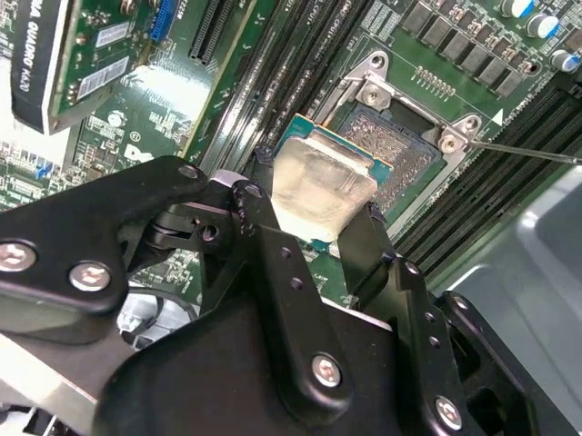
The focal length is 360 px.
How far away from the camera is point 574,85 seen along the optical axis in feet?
0.51

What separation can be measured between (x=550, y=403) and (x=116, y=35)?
0.16 metres

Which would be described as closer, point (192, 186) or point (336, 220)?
point (192, 186)

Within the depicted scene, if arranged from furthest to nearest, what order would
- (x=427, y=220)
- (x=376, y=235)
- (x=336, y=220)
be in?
1. (x=427, y=220)
2. (x=336, y=220)
3. (x=376, y=235)

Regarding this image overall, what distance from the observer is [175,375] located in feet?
0.18

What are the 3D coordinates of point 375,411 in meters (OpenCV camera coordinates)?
(0.016, 0.037, 0.067)

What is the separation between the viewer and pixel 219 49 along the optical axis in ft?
0.50

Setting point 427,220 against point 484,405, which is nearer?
point 484,405

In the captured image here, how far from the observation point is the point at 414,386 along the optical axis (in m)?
0.07

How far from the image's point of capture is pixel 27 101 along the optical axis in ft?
0.32

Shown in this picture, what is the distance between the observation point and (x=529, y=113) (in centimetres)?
16.6

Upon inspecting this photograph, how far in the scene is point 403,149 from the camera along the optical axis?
17.6 cm

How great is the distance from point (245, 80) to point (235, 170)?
4.6cm

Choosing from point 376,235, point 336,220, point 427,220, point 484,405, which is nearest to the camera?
point 484,405

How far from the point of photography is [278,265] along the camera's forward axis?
0.267 feet

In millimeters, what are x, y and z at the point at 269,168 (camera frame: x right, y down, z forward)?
(-7, -18, 135)

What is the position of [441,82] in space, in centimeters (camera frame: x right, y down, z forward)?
(6.8, -6.0, 16.0)

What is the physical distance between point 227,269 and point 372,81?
0.349ft

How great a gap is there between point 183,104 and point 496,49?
13.9 cm

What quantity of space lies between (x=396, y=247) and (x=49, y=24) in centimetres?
18.6

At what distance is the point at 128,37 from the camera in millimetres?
120

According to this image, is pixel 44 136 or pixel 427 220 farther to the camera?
pixel 427 220

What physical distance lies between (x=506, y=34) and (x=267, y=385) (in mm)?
165
